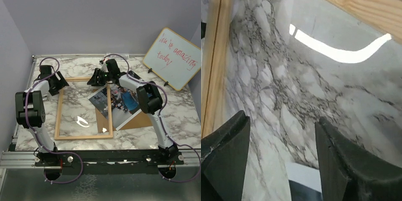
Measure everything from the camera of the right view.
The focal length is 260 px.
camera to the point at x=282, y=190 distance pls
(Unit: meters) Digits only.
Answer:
0.248
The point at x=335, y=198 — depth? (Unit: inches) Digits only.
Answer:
3.4
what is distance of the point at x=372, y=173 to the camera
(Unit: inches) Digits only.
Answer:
2.7
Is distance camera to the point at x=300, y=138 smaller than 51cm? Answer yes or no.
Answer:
Yes.
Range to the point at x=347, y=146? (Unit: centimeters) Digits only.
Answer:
9.9
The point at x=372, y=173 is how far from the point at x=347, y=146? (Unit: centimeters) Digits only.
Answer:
3.0
